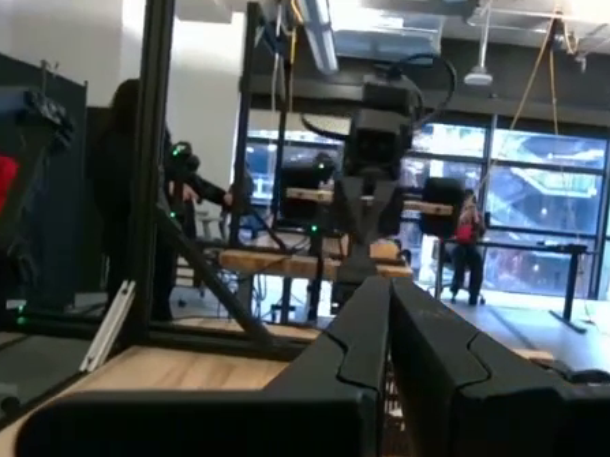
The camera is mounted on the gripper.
- Give me the depth of pixel (579, 83). (Unit: metres) Number only.
= 3.86
- Does the gap between the lens and pixel (526, 164) exceed 7 metres?
= Nope
- Distance of pixel (483, 137) from the lens? (Unit: metres) Number only.
= 4.01
- Looking at this photo, what's the depth of pixel (456, 326)? (Unit: metres) Number only.
= 0.07
- If I'm looking through this camera, how far away is pixel (209, 8)? (Unit: metres) Number only.
= 3.65
- Along the viewing direction, how far away is pixel (227, 131)? (Unit: metres) Number only.
= 3.67
